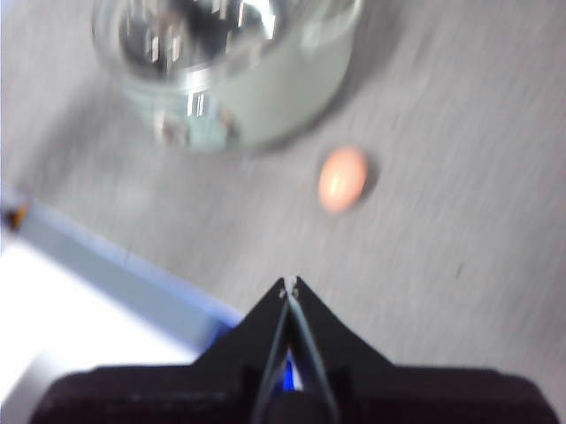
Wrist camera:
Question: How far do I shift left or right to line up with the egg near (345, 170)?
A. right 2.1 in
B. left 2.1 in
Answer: A

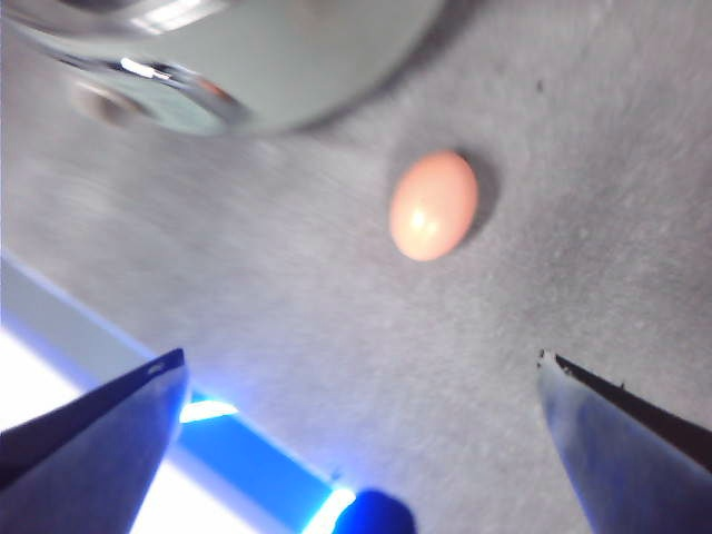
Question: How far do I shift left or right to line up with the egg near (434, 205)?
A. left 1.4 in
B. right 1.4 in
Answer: B

